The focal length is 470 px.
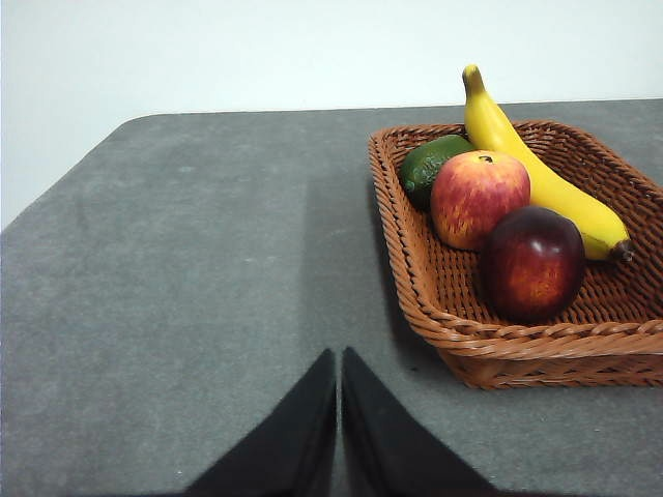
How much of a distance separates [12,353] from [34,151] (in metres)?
0.541

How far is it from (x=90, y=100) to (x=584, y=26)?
71.5 centimetres

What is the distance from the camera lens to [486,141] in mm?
397

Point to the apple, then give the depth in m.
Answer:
[479, 197], 0.323 m

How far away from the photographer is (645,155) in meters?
0.535

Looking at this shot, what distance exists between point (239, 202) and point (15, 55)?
1.476 feet

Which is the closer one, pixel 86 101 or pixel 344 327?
pixel 344 327

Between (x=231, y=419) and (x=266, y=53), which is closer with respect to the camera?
(x=231, y=419)

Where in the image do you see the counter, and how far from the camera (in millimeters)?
(186, 269), 364 millimeters

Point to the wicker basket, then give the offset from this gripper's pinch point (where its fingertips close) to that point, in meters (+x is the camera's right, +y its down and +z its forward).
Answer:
(497, 342), offset (0.070, 0.012, 0.090)

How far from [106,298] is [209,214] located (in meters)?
0.130

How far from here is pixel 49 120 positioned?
2.278 feet

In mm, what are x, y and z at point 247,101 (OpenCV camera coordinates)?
(-137, -219, 701)

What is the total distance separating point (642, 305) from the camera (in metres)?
0.297

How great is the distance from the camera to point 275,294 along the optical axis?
337 mm

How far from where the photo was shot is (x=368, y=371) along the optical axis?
107 millimetres

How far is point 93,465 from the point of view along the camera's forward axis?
0.228 m

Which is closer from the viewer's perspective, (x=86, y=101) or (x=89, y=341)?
(x=89, y=341)

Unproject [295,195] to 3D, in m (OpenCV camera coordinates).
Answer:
(-0.044, -0.054, 0.469)

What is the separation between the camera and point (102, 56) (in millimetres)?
654
